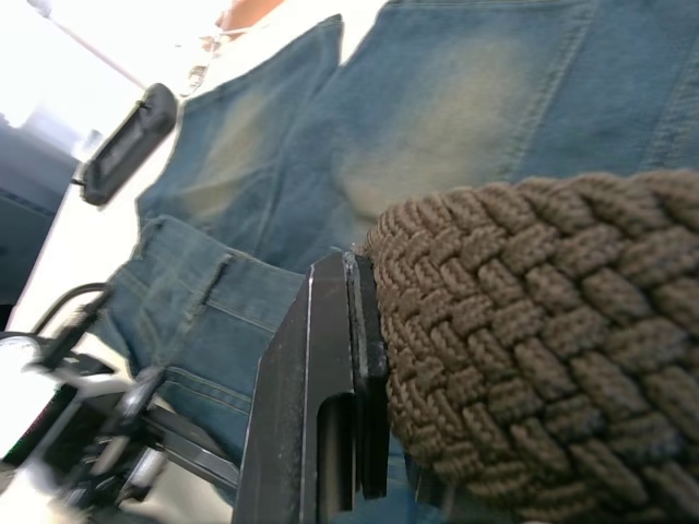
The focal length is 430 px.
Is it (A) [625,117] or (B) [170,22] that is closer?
(A) [625,117]

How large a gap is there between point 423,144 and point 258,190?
6.20 inches

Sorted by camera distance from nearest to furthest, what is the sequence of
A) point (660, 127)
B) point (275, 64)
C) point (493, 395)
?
point (493, 395) < point (660, 127) < point (275, 64)

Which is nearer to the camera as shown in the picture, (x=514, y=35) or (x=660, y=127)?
(x=660, y=127)

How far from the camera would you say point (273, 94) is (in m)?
0.46

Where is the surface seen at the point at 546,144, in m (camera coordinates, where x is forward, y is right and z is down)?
(0.229, 0.106, -0.060)

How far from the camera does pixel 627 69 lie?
215 millimetres

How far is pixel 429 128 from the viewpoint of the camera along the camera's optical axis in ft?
0.97

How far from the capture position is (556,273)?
55 mm

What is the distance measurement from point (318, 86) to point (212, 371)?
27.5cm

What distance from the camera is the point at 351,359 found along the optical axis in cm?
6.3

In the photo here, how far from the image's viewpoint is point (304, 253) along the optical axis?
1.018ft

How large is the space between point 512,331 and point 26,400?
264 millimetres

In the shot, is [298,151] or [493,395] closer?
[493,395]

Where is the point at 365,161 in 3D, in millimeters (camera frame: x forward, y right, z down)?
(321, 13, -71)

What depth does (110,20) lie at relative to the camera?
641 millimetres

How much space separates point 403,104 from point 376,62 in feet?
0.24

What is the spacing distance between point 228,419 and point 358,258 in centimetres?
22.9

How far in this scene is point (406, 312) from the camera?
6.4cm

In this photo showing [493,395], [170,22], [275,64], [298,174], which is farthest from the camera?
[170,22]

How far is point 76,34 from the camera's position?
0.60m

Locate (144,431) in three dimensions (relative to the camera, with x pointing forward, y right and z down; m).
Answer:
(0.220, -0.104, 0.090)

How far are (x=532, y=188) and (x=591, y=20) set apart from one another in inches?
9.74
